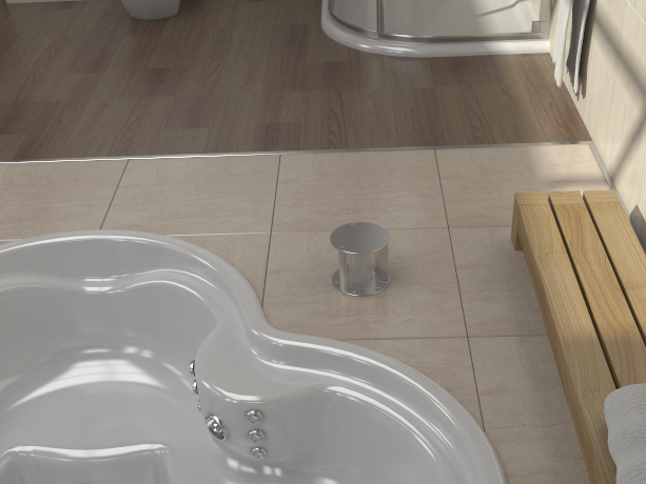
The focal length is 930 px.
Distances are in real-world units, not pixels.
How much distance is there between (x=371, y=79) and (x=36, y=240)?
4.89 feet

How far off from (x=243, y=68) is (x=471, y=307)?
178 centimetres

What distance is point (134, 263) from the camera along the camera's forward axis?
105 inches

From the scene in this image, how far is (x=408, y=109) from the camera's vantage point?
3.32m

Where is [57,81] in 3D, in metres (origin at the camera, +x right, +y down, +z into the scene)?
(-1.04, -0.63, 3.69)

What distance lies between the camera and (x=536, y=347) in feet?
7.09

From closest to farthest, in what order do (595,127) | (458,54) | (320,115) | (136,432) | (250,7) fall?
1. (136,432)
2. (595,127)
3. (320,115)
4. (458,54)
5. (250,7)

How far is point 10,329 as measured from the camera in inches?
104

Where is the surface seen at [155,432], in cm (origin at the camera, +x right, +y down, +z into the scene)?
(-46, 53, 254)

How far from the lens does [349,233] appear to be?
2.38m

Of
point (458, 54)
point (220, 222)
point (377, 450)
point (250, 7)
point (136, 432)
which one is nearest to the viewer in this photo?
point (377, 450)

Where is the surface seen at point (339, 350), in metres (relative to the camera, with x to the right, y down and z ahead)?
(0.04, 0.25, 2.15)

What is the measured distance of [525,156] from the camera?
2982mm

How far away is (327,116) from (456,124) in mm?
452

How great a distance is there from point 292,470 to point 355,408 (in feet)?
0.98

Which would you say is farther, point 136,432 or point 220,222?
point 220,222

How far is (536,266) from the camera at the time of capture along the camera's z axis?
7.24 feet

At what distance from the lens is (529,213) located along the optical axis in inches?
94.9

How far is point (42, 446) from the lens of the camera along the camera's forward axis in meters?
2.51

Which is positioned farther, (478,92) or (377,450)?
(478,92)

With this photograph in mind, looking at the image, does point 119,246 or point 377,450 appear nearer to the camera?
point 377,450

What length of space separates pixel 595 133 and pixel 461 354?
3.88ft

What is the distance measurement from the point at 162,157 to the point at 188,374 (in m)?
0.79
